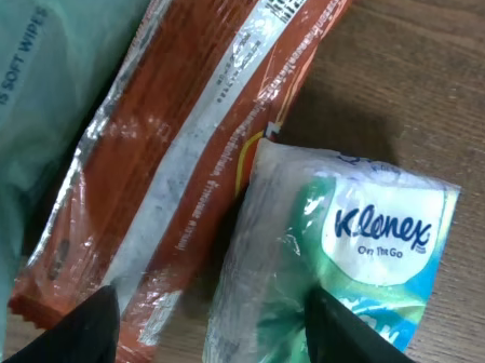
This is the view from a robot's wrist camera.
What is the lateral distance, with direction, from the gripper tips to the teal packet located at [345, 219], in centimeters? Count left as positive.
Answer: -3.3
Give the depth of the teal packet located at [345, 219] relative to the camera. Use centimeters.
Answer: 8.4
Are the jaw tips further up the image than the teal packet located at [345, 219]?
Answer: no
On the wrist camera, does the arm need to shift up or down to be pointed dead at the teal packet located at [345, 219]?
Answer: up
